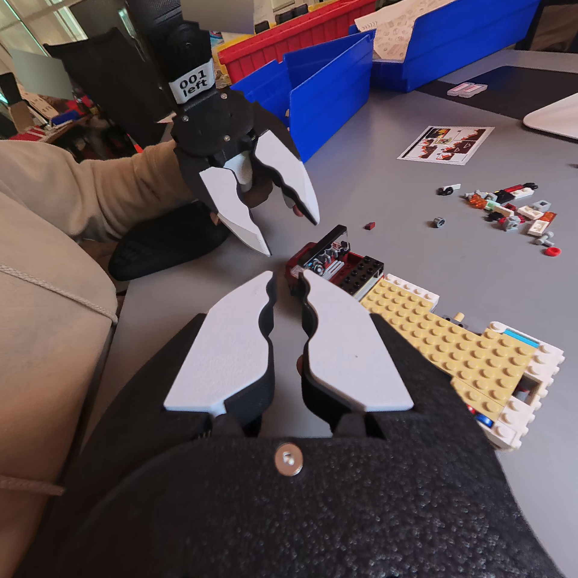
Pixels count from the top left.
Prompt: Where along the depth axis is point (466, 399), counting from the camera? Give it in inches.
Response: 5.2in

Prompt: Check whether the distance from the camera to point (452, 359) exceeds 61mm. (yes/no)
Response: yes

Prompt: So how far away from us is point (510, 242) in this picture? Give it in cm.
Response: 20.8cm

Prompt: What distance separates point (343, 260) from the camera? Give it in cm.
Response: 20.1cm

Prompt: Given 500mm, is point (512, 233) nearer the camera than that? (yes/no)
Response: yes

